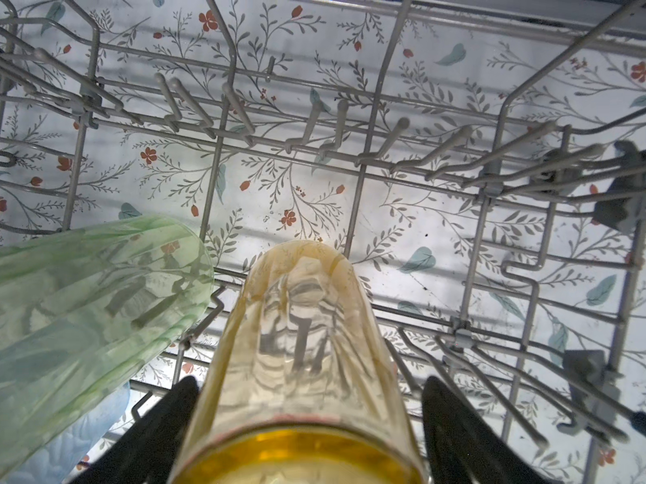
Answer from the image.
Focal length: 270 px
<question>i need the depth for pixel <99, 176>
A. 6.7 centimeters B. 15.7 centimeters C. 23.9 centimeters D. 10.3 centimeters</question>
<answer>C</answer>
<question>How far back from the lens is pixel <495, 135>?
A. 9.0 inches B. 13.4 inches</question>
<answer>A</answer>
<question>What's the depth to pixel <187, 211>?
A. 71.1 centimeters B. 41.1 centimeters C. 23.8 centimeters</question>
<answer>C</answer>
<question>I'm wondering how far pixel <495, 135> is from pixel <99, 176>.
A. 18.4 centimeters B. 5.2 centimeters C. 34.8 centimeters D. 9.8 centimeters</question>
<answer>C</answer>
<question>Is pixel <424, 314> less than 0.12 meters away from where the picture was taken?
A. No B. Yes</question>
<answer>A</answer>
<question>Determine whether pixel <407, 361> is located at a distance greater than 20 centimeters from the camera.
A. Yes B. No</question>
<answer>A</answer>
